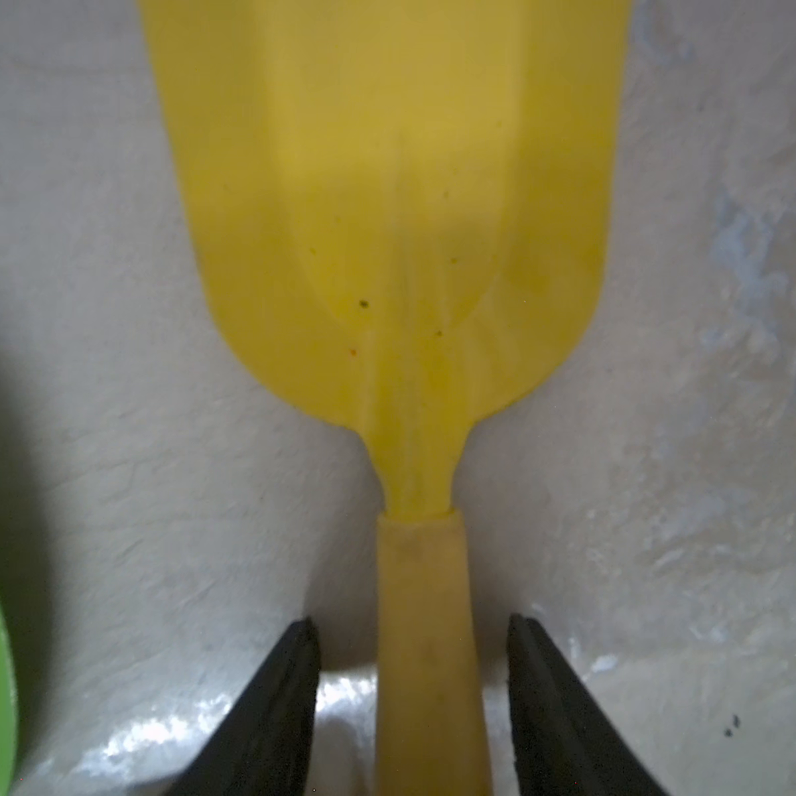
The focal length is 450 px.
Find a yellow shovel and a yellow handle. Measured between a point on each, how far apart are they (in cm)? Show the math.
Yellow shovel: pixel (393, 136), depth ≈ 8.5 cm
Yellow handle: pixel (433, 741), depth ≈ 7.7 cm
Difference across the image ≈ 10.1 cm
Depth difference = 8.5 − 7.7 = 0.8 cm
Total distance = √(difference across the image² + depth difference²) = √(10.1² + 0.8²) = 10.1 cm
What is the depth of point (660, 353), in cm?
9.8
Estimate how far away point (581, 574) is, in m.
0.102
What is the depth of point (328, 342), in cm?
8.7
